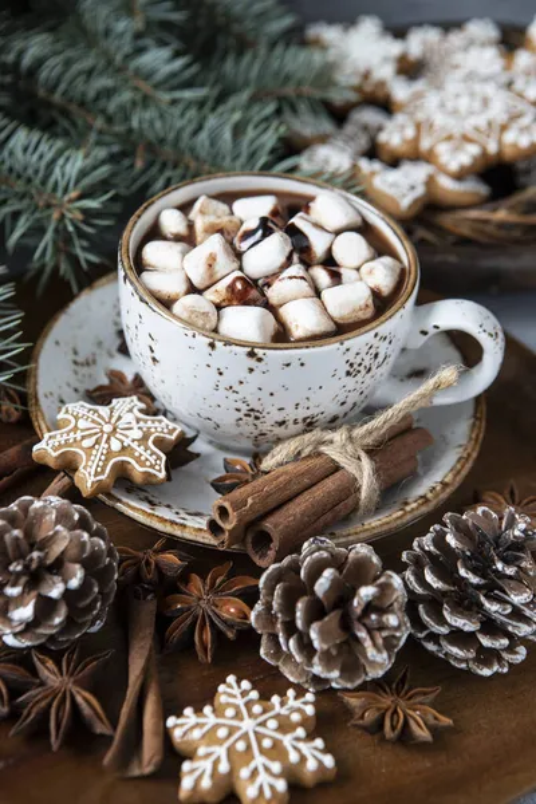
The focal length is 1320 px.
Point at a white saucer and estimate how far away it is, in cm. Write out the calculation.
Location: (189, 484)
Endpoints: (28, 379), (462, 476)
Size in pixels = sqrt((462 - 28)^2 + (476 - 379)^2) = 445 px
Actual size: about 15.7 cm
Depth = focal length * actual size / size in pixels = 1320 * 15.7 / 445 = 46.6 cm
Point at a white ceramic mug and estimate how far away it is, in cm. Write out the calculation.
Location: (286, 371)
Endpoints: (125, 328), (500, 358)
Size in pixels = sqrt((500 - 125)^2 + (358 - 328)^2) = 376 px
Actual size: about 12.3 cm
Depth = focal length * actual size / size in pixels = 1320 * 12.3 / 376 = 43.2 cm
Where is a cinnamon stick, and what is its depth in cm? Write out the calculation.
Location: (275, 493)
Endpoints: (208, 528), (409, 416)
Size in pixels = sqrt((409 - 208)^2 + (528 - 416)^2) = 230 px
Actual size: about 7.3 cm
Depth = focal length * actual size / size in pixels = 1320 * 7.3 / 230 = 41.9 cm
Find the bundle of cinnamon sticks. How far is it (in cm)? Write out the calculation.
Location: (307, 496)
Endpoints: (216, 539), (430, 437)
Size in pixels = sqrt((430 - 216)^2 + (539 - 437)^2) = 237 px
Actual size: about 7.6 cm
Depth = focal length * actual size / size in pixels = 1320 * 7.6 / 237 = 42.3 cm
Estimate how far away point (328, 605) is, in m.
0.382
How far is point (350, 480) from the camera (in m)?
0.428
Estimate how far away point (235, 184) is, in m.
0.476
